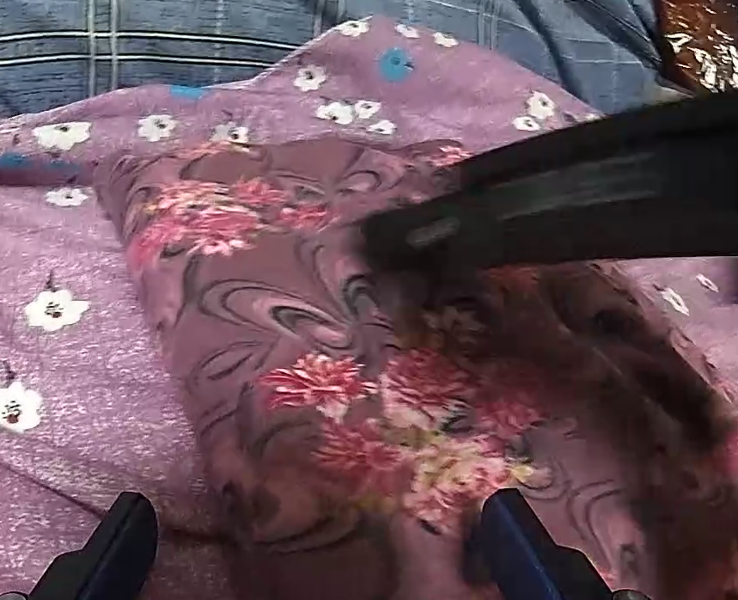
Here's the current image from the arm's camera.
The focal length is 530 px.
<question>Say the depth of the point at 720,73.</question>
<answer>Approximately 51 centimeters.</answer>
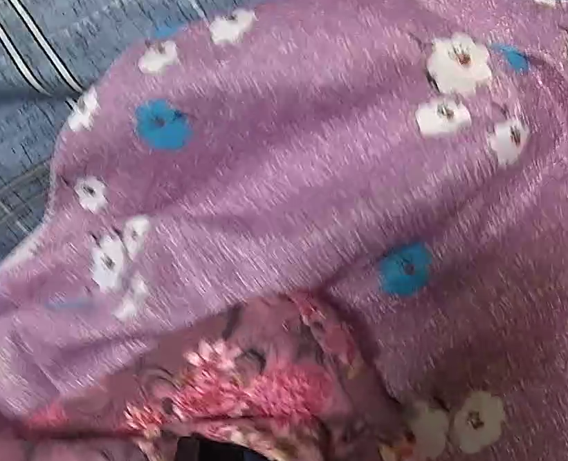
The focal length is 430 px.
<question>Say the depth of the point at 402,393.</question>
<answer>Approximately 12 centimeters.</answer>
